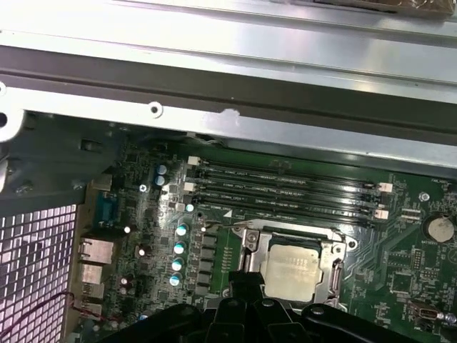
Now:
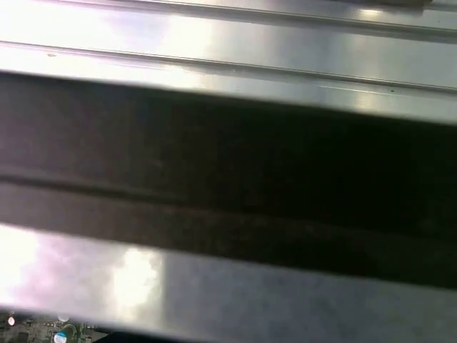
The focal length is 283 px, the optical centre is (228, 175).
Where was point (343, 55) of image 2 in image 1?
[379, 57]
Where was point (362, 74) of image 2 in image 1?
[393, 72]
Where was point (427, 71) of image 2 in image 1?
[443, 70]
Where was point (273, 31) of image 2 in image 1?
[325, 37]
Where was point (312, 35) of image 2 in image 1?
[355, 41]
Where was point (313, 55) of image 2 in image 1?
[356, 57]
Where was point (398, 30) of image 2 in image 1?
[422, 38]
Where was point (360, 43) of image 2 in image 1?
[392, 48]
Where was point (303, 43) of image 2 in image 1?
[349, 47]
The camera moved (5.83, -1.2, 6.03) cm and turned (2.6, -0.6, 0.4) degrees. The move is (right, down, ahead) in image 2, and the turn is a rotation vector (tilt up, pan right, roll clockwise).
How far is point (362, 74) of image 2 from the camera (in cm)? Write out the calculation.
Match in image 1: (393, 72)
Lens distortion: small
Corrected for the turn = (393, 72) rotated by (-2.6, 0.6, -0.4) degrees = (394, 85)
Parallax in x = 394 - 362 = 32 px
Pixels from centre = 394 - 228 = 166 px
Depth = (focal length * move right - pixels from centre * move ahead) / parallax = (283 * 5.83 - 166 * 6.03) / 32 = (1649.89 - 1000.98) / 32 = 648.91 / 32 = 20.3 cm
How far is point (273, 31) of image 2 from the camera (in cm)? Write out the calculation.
Match in image 1: (325, 37)
Lens distortion: small
Corrected for the turn = (325, 37) rotated by (-2.6, 0.6, -0.4) degrees = (325, 51)
Parallax in x = 325 - 273 = 52 px
Pixels from centre = 325 - 228 = 97 px
Depth = (focal length * move right - pixels from centre * move ahead) / parallax = (283 * 5.83 - 97 * 6.03) / 52 = (1649.89 - 584.91) / 52 = 1064.98 / 52 = 20.5 cm
